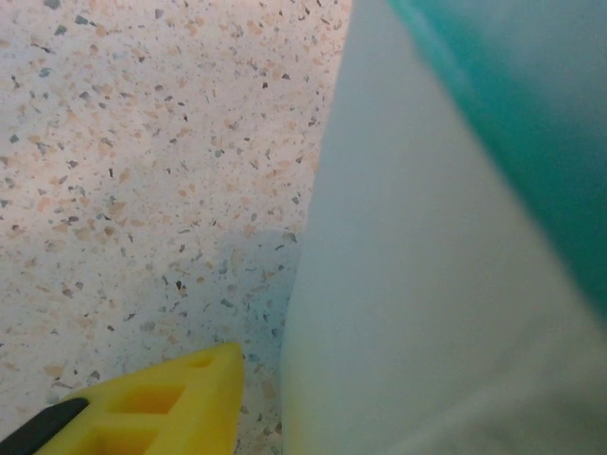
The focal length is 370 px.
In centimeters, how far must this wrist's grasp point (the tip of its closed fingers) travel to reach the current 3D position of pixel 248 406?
2.7

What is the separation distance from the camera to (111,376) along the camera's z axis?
0.317 feet

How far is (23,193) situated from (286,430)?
9.8 centimetres

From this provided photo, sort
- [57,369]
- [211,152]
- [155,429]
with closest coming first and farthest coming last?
1. [155,429]
2. [57,369]
3. [211,152]

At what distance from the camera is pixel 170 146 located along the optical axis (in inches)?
4.40

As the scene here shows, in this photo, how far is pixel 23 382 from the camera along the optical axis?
0.091 metres

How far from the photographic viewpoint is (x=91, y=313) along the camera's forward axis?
9.8 cm

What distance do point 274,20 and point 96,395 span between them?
125mm

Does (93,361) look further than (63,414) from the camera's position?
Yes

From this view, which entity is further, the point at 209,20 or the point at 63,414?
the point at 209,20

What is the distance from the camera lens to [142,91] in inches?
4.43

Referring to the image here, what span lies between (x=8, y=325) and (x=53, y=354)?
0.013m

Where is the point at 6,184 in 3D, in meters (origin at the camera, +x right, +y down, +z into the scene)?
(-0.079, -0.011, 0.098)

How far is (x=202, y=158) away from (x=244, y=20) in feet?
0.174

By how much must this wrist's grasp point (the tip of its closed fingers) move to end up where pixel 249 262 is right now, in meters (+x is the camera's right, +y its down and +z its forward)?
(-0.018, -0.024, 0.019)

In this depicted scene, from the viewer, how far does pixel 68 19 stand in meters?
0.110

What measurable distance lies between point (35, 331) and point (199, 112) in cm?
7.6

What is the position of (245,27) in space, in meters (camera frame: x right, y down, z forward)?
(-0.020, -0.069, 0.126)

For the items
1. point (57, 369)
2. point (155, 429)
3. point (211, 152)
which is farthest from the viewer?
point (211, 152)

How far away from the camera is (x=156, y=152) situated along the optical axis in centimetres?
11.0

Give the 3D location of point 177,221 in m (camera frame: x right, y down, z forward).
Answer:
(-0.037, -0.002, 0.109)

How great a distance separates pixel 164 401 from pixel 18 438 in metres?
0.023

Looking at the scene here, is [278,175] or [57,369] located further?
[278,175]

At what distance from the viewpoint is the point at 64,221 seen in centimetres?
10.0

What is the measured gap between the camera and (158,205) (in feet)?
0.354

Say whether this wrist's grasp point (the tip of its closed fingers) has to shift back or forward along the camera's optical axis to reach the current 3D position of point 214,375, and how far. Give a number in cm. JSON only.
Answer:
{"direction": "back", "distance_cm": 2.1}
